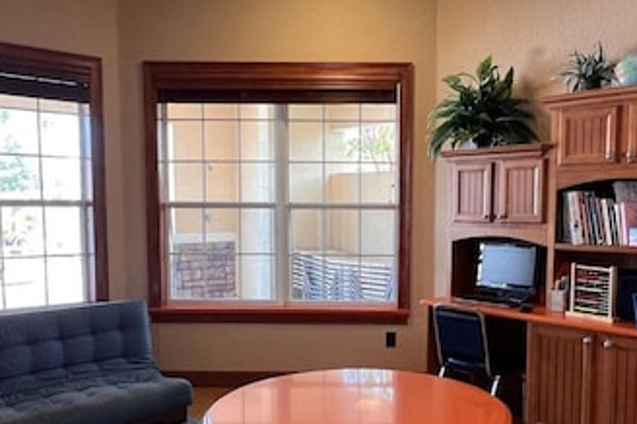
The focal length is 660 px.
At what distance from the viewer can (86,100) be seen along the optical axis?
479cm

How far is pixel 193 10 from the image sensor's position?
4860 millimetres

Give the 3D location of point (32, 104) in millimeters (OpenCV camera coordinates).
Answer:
(-1888, -703, 4638)

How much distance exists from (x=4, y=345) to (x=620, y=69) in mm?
3788

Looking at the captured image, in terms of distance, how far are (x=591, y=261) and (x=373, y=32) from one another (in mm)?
2203

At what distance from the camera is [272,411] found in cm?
229

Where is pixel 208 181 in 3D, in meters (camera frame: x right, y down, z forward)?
(-0.80, -0.21, 5.00)

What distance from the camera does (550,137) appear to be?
3935 mm

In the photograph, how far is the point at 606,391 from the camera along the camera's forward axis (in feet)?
10.4

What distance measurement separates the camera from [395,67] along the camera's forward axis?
469 centimetres

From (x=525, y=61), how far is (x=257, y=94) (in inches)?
74.5

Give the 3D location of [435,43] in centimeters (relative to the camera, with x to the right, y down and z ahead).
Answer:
(84, -118, 470)

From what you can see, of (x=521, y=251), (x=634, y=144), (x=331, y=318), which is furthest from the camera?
(x=331, y=318)

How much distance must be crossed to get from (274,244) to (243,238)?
238mm

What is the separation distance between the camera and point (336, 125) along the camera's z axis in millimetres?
4933

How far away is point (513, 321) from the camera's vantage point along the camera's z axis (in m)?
4.08

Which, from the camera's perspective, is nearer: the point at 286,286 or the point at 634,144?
the point at 634,144

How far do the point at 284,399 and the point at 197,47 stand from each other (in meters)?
3.15

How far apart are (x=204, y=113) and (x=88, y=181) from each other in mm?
952

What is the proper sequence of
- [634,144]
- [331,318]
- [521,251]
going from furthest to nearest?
1. [331,318]
2. [521,251]
3. [634,144]

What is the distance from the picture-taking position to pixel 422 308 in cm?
469

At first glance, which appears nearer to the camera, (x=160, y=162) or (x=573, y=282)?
(x=573, y=282)

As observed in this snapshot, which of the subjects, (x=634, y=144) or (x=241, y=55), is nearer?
(x=634, y=144)
